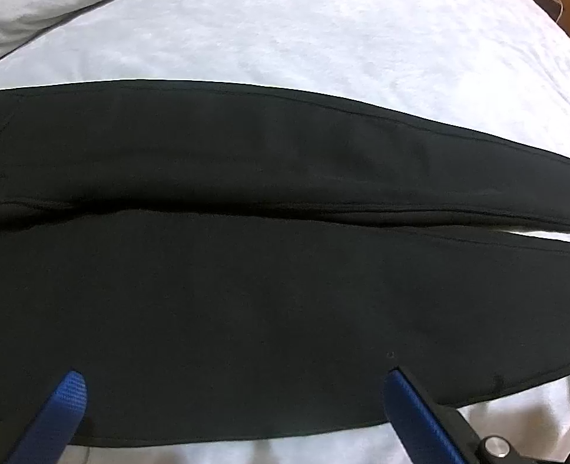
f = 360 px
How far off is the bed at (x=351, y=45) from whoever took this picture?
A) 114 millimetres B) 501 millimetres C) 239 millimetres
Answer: B) 501 millimetres
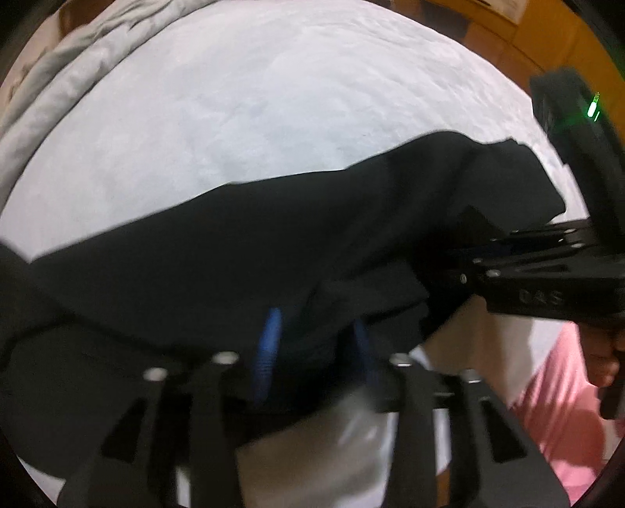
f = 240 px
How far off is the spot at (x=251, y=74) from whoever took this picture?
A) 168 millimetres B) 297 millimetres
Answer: B) 297 millimetres
